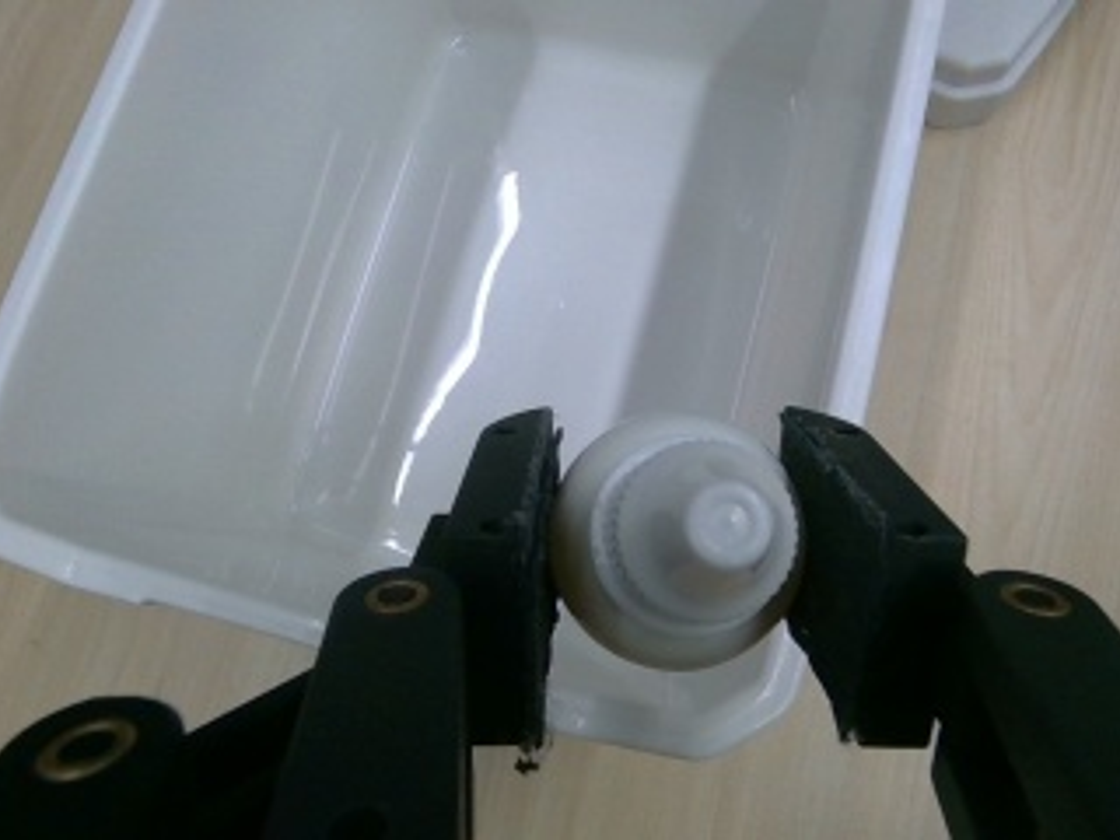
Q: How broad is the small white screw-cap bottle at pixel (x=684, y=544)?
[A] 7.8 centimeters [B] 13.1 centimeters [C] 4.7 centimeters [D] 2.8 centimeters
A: [D]
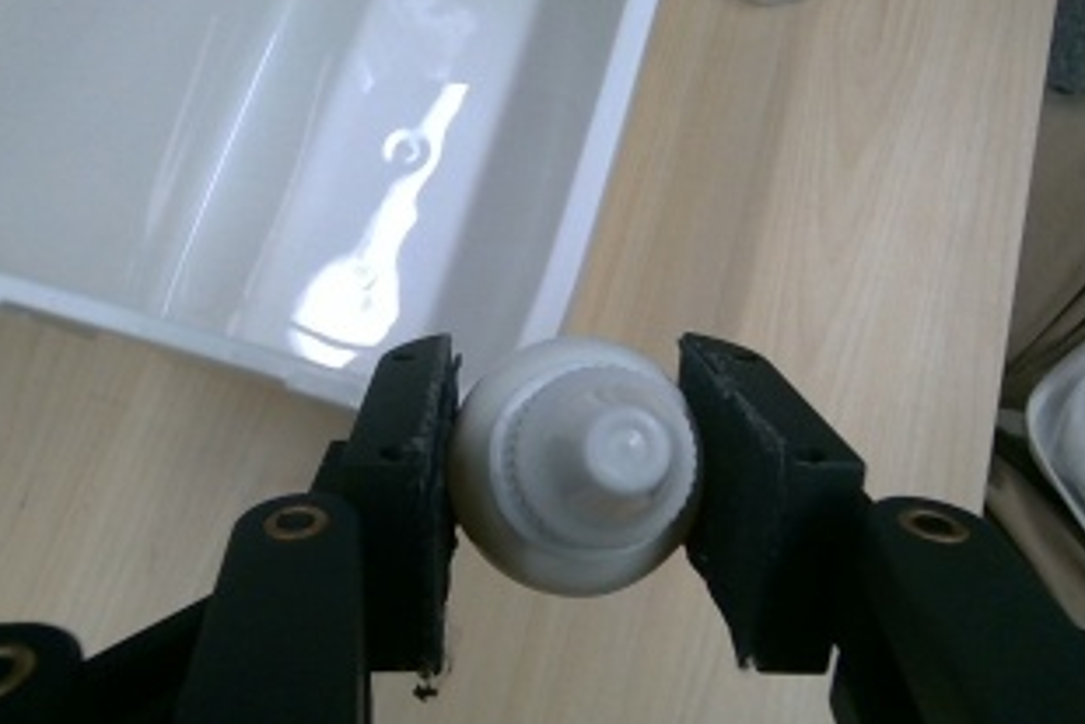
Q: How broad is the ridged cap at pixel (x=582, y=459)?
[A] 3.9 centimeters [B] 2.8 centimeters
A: [B]
